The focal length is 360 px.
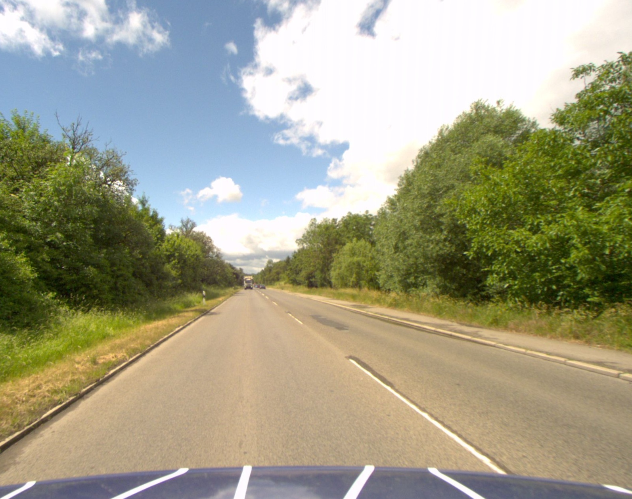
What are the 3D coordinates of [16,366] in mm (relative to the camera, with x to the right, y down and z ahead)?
(-5669, 2189, 5702)

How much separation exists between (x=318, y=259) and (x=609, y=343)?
169ft

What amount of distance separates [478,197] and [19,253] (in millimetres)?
17229

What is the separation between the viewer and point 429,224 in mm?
19970

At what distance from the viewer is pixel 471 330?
1359 cm

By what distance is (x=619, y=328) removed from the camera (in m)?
9.88

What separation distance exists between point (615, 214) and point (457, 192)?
23.2ft

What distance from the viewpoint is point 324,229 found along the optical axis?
6215 centimetres

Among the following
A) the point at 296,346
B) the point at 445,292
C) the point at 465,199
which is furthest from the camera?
the point at 445,292

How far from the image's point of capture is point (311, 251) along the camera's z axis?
215 feet

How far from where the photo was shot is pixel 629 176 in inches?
565

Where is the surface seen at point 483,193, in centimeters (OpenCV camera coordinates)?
(553, -182, 1405)

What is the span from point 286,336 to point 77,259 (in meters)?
10.4

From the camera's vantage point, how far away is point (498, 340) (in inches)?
453

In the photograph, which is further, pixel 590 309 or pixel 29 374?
pixel 590 309

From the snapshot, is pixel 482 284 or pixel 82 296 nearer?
pixel 82 296

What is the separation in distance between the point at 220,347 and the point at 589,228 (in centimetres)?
1008

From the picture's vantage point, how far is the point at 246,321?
14.6 metres

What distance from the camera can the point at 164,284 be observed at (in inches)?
1024

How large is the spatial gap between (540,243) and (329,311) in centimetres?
1196

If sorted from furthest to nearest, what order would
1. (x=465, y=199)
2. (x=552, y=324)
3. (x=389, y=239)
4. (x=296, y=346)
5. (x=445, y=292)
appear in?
1. (x=389, y=239)
2. (x=445, y=292)
3. (x=465, y=199)
4. (x=552, y=324)
5. (x=296, y=346)

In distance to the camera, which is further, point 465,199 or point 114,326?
point 465,199

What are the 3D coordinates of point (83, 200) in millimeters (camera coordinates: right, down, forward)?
(-11235, -2407, 15893)
